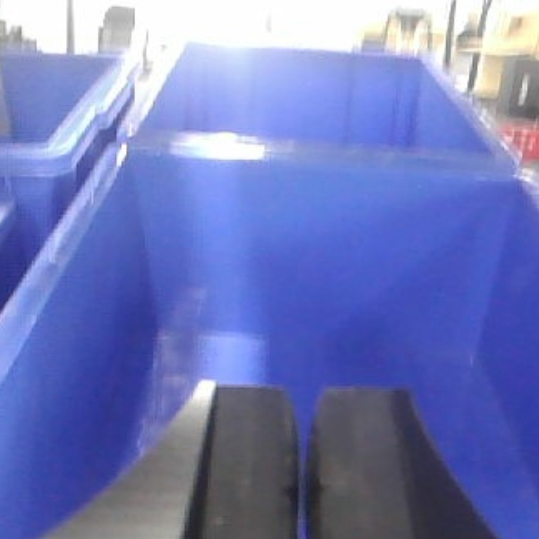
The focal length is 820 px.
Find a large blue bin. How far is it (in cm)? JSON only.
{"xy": [303, 97], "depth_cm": 109.4}
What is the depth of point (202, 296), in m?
0.71
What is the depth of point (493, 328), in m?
0.69
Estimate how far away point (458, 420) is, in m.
0.64
